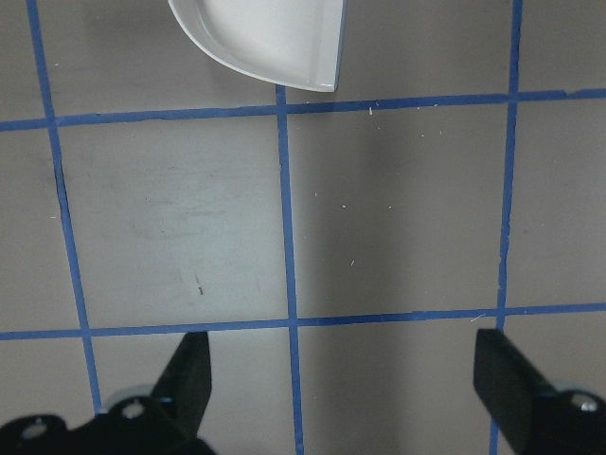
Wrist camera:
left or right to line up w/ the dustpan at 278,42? I'm going with left.
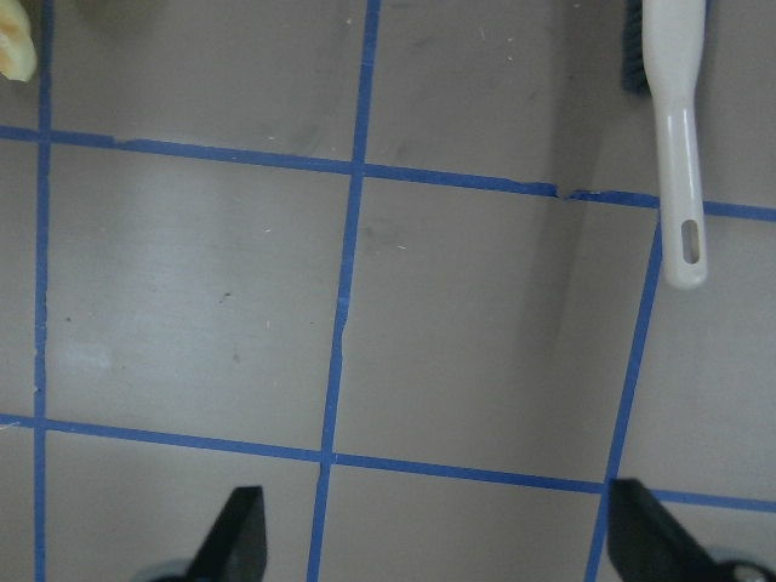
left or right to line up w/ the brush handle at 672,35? I'm going with right.
